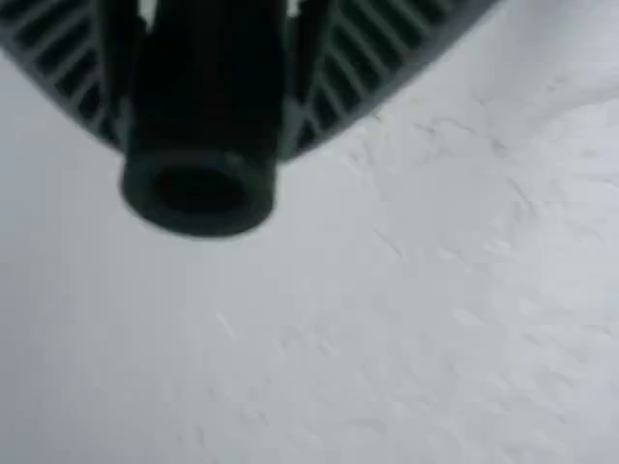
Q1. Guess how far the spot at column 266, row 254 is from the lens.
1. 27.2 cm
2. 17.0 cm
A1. 1.

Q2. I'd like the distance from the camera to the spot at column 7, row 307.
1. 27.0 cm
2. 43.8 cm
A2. 1.

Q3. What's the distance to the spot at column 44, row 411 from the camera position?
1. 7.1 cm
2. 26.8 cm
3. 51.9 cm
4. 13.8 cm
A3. 2.

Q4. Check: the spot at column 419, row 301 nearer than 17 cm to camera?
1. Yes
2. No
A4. 2.

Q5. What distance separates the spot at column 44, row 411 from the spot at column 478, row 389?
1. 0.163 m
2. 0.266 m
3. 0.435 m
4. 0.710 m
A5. 2.

